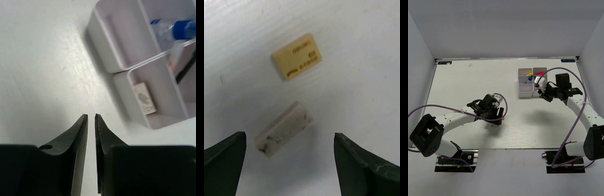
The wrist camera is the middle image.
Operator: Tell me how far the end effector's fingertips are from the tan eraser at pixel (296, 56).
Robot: Looks like 5.9 cm.
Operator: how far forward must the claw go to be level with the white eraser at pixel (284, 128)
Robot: It's 1.7 cm.
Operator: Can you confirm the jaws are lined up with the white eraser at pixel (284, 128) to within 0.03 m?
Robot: yes
